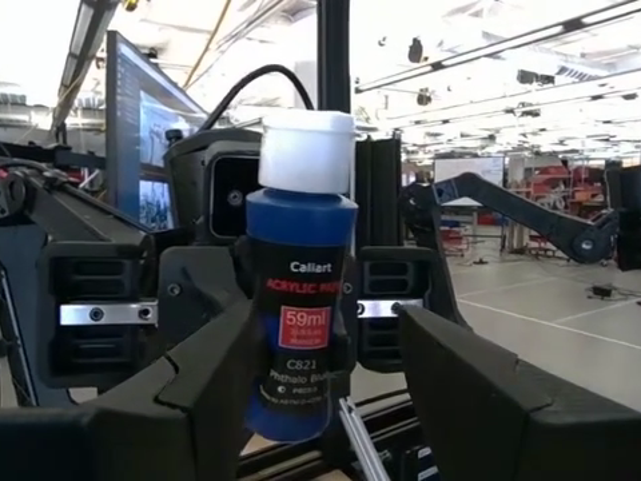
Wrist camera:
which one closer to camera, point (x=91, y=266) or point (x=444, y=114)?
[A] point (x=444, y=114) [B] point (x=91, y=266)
B
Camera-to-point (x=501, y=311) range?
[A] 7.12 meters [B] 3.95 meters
B
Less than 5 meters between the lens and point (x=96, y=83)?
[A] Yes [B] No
A
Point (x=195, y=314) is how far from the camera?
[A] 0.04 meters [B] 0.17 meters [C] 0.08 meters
B
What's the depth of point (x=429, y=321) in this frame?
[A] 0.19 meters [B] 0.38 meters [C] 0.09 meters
C
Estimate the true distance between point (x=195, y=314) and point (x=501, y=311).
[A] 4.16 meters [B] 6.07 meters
A
